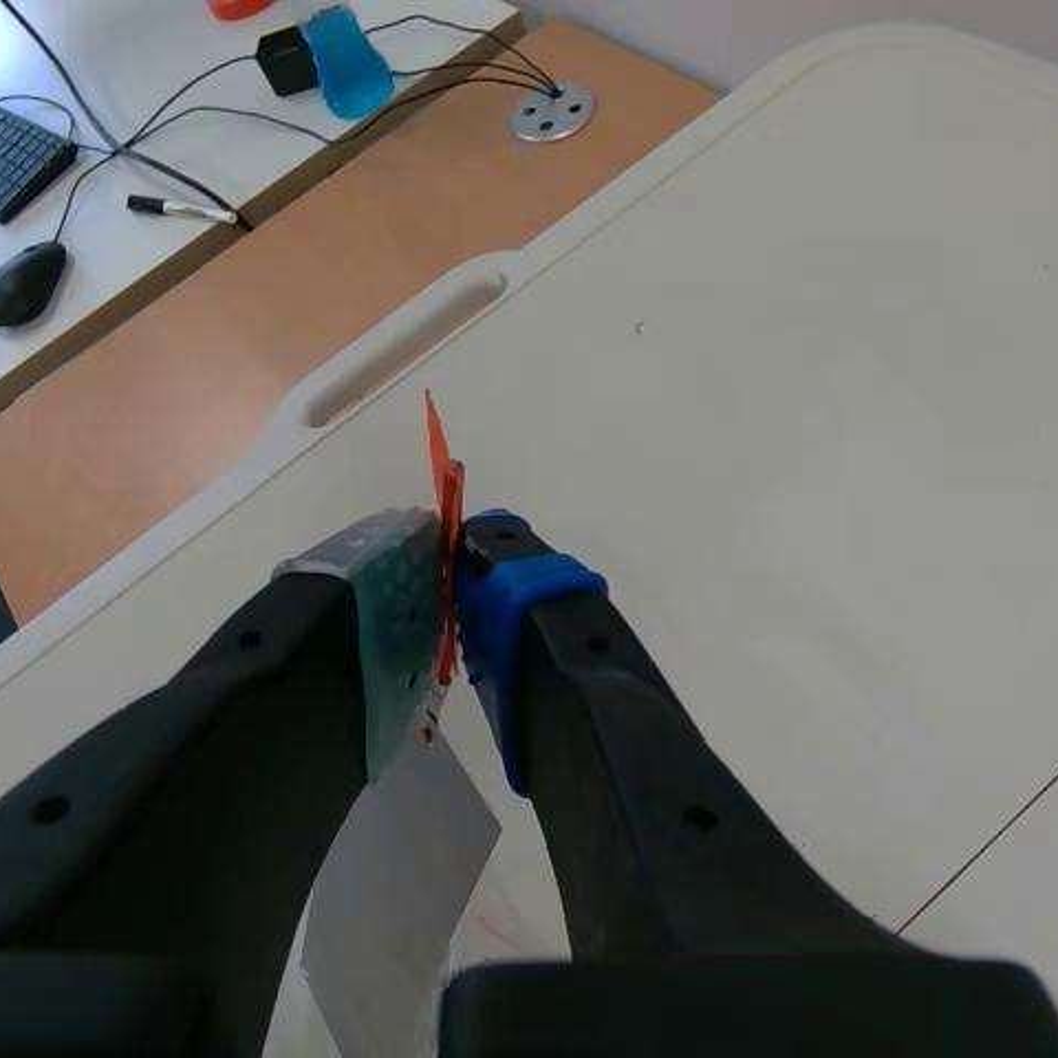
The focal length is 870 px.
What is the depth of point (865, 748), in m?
0.239
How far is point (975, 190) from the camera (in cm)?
32.3
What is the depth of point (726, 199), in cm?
35.2
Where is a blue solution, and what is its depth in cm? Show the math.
Location: (355, 78)
Opposite edges: (320, 75), (373, 49)
Apparent size = √((373 − 320)² + (75 − 49)²) = 59 px
Real size ≈ 5.5 cm
Distance from the camera = focal length × real size / apparent size = 870 × 5.5 / 59 = 81.1 cm
